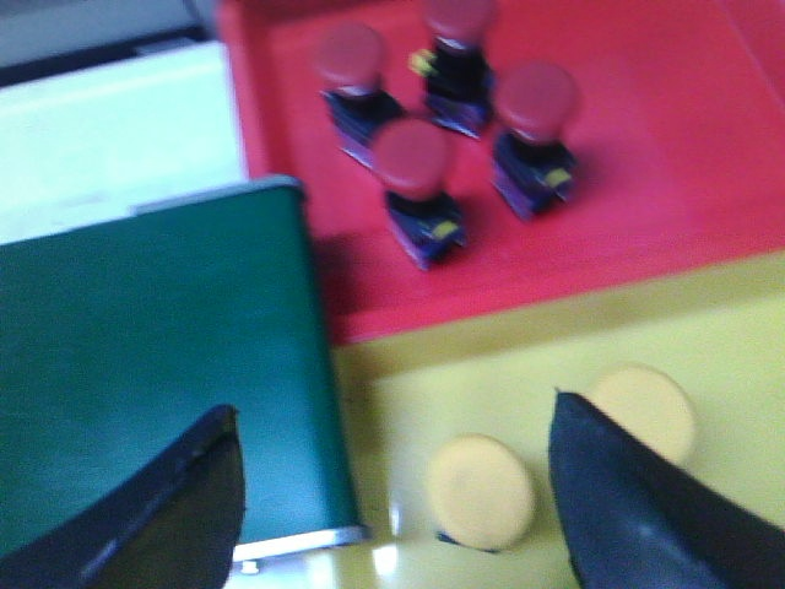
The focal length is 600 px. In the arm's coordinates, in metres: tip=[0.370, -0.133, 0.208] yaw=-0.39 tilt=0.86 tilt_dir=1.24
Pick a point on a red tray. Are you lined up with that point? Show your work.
Red tray: pixel (677, 135)
Where the gripper would land, going straight down: (432, 542)
Gap right in the image: about 0.151 m
Gap up in the image: about 0.211 m
Image right, in the arm's axes = (cos(yaw), sin(yaw)) = (cos(-0.39), sin(-0.39)) = (0.925, -0.380)
Image up, in the arm's axes = (-sin(yaw), cos(yaw)) = (0.380, 0.925)
Move = gap right * image right + gap up * image up = 0.151 * (0.925, -0.380) + 0.211 * (0.380, 0.925) = (0.220, 0.138) m
New position = tip + move = (0.370, -0.133) + (0.220, 0.138) = (0.590, 0.005) m
Length of the move = sqrt(0.220^2 + 0.138^2) = 0.260 m
Lined up (within 0.02 m)? 0.260 >= 0.02, so no
